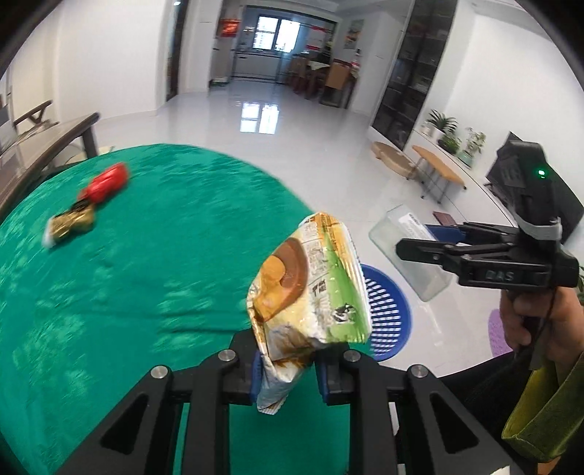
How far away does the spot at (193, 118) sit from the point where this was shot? About 1.78 metres
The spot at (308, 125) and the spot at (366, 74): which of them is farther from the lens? The spot at (366, 74)
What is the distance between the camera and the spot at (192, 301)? About 0.18 metres
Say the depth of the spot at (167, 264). About 0.20 metres
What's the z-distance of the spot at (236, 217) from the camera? About 0.26 metres
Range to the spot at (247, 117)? About 1.98 metres
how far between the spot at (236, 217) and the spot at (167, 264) About 0.10 metres
